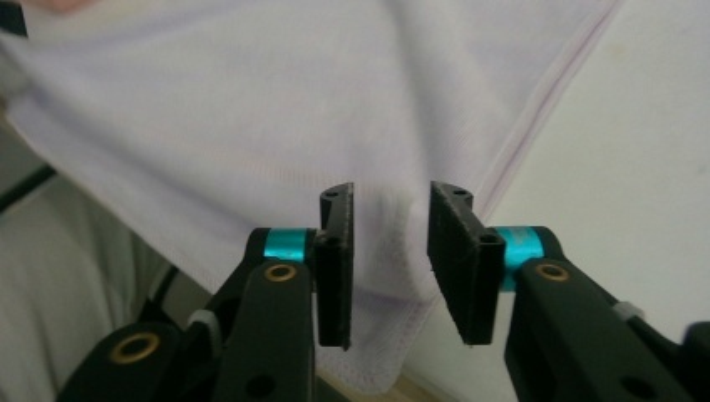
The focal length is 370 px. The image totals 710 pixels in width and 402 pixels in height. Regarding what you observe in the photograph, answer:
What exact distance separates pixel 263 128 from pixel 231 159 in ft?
0.09

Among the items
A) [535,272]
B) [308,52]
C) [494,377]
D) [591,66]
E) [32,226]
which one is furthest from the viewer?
[32,226]

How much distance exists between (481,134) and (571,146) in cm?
3.8

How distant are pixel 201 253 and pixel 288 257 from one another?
0.10 meters

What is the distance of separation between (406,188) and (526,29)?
137 millimetres

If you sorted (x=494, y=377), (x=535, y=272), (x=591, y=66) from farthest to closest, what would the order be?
(x=591, y=66)
(x=494, y=377)
(x=535, y=272)

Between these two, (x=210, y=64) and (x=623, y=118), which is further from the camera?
(x=210, y=64)

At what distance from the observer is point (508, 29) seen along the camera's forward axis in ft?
0.71

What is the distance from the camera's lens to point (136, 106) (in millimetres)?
232

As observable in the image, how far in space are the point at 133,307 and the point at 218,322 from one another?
35.9 cm

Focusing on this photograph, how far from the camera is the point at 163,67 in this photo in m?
0.26

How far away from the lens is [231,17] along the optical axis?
272 millimetres

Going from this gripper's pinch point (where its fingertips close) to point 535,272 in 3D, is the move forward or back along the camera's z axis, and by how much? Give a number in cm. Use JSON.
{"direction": "back", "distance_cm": 4.4}

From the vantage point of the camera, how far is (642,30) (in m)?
0.19

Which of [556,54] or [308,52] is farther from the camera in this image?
[308,52]

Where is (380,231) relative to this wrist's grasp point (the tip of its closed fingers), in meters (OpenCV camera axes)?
(0.002, 0.006, 0.033)

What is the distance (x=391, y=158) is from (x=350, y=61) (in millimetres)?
84

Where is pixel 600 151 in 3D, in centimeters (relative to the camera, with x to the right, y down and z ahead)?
(10.4, -2.1, 15.3)

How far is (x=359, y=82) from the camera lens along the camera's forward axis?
0.21 m

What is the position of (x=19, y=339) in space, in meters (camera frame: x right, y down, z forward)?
(-0.285, 0.118, 0.309)

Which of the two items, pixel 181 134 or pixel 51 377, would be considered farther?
pixel 51 377

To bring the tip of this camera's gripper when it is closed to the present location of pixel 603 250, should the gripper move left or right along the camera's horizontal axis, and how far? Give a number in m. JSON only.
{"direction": "right", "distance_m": 0.079}

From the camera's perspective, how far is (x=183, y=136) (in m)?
0.20

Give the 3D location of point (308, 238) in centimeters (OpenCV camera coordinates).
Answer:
(-1.0, 0.9, 8.1)

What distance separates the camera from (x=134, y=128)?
8.42 inches

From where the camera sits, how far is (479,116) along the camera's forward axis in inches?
6.92

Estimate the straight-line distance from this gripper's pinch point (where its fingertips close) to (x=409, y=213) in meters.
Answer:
0.03
